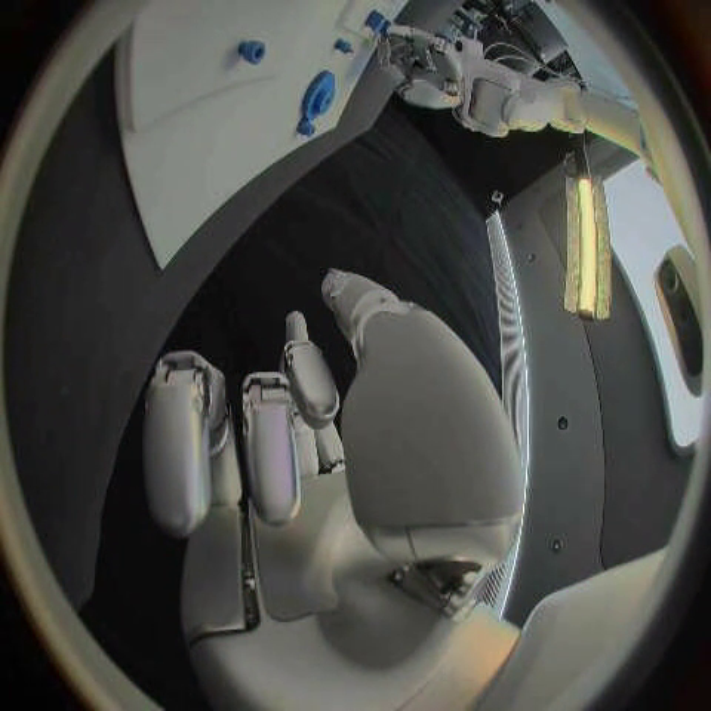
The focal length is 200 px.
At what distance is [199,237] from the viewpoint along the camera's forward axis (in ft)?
0.559

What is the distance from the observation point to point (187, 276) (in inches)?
7.40
